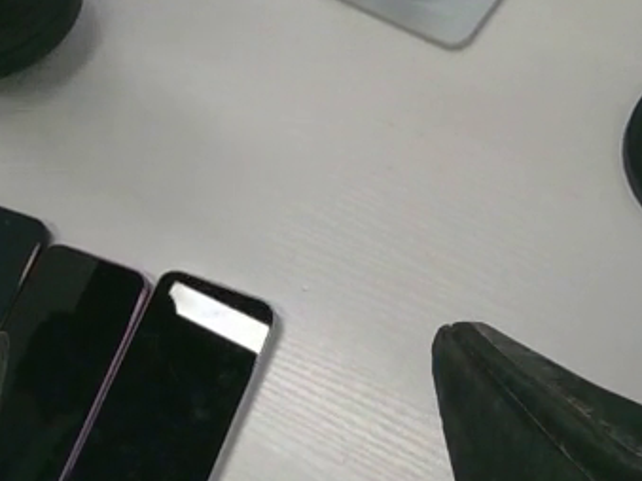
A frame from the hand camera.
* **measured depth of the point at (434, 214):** 44 centimeters.
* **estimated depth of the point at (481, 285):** 43 centimeters.
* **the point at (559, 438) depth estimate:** 10 centimeters.
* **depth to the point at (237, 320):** 43 centimeters.
